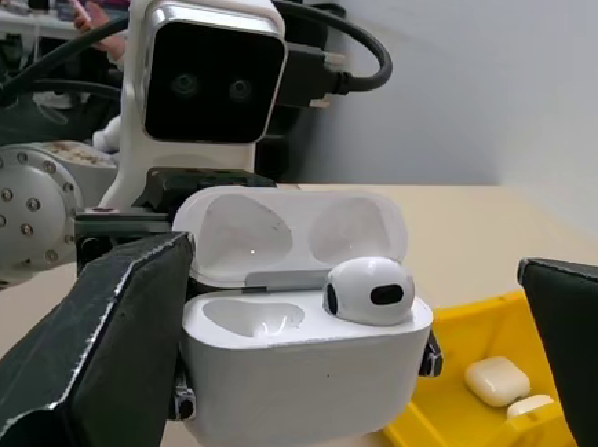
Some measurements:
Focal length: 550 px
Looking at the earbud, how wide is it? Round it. 2cm.
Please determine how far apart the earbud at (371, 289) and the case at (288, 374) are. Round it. 2cm.
